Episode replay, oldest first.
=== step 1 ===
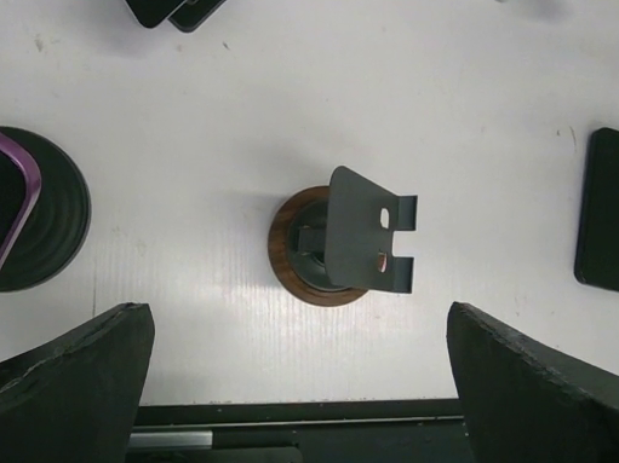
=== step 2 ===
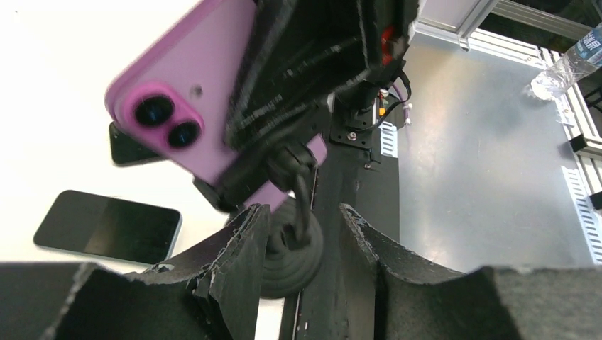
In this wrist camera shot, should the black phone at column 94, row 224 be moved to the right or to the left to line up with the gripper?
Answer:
right
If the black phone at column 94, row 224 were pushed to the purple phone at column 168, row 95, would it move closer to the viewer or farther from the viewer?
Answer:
closer
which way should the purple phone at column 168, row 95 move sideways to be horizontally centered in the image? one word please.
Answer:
right
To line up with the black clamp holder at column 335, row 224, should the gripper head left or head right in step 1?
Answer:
right
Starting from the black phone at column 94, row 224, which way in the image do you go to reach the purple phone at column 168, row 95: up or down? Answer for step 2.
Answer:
up
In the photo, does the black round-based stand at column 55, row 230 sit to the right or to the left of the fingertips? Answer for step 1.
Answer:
left
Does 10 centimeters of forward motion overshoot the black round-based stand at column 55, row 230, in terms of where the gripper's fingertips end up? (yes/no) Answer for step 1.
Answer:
no
